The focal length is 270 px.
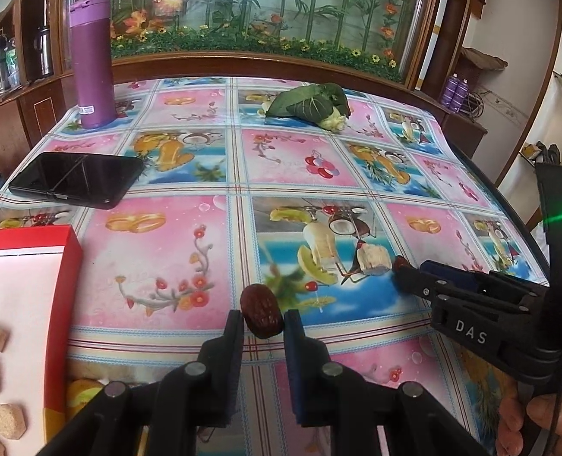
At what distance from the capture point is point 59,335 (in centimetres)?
10.1

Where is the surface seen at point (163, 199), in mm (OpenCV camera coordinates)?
(-103, -27, 218)

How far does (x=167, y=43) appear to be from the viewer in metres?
0.893

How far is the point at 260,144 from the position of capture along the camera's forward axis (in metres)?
0.317

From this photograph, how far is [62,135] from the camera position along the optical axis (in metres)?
0.279

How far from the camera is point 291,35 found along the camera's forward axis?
999 mm

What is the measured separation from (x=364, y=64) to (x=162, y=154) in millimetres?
1257

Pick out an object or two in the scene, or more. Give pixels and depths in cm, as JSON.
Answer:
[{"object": "dark red date", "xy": [261, 310], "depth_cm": 12.3}, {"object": "black phone", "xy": [77, 178], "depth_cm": 20.5}, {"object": "cube", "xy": [374, 258], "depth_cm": 18.5}, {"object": "purple bottle", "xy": [90, 59], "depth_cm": 24.0}, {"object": "leafy vegetable", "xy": [309, 100], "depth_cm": 37.4}]

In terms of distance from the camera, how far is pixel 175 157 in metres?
0.270

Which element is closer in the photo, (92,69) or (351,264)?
(351,264)

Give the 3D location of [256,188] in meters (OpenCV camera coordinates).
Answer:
(-0.023, -0.038, 0.249)

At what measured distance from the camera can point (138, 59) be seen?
2.790ft

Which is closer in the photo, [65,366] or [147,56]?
[65,366]

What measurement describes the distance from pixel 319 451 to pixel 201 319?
106mm

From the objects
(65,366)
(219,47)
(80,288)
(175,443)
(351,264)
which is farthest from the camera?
(219,47)

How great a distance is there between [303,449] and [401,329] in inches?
4.25

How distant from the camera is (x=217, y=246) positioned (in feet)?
0.633

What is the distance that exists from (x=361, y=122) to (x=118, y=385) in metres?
0.500
